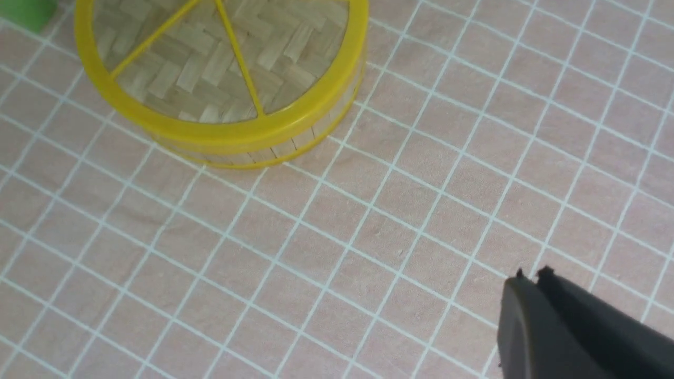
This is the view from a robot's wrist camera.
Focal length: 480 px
Can you tell me which is farther away, the lid at (221, 68) or the spot at pixel (578, 361)?
=> lid at (221, 68)
Next, the distance between the lid at (221, 68) and the basket wall at (294, 142). Give it in inches. Round it. Leave out the unit.
=> 3
Could you work out the distance between the spot at pixel (578, 361) and the spot at pixel (103, 116)? Give it in inches. Round it. Leave out the unit.
=> 18
What depth would a depth sensor at the camera report for the basket wall at (294, 142)? Give it in inches. Round it. Leave out the unit.
=> 15
Estimate depth: the spot at pixel (447, 77). Give it in inches. Round it. Leave out the unit.
=> 17
Guess how far the spot at pixel (341, 200) is from the lens. Give it in inches. Round it. Leave out the unit.
=> 17
If I'm looking through this camera, how far away is the spot at pixel (542, 161)? Give it in inches. Round it. Leave out the unit.
=> 17
